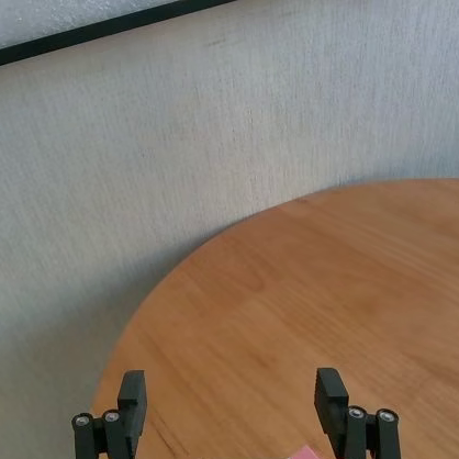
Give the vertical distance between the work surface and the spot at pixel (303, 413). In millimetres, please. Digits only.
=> 0
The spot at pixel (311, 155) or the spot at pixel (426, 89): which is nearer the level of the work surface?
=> spot at pixel (311, 155)
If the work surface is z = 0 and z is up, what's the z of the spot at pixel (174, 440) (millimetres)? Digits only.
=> 0
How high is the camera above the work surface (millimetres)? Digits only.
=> 303
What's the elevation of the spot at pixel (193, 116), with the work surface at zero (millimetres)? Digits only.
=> 141
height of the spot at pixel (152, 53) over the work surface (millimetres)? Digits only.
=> 210
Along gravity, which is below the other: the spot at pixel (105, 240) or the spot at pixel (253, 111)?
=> spot at pixel (105, 240)
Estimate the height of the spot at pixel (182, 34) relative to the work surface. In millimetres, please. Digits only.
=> 218
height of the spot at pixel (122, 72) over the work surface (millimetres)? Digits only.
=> 201
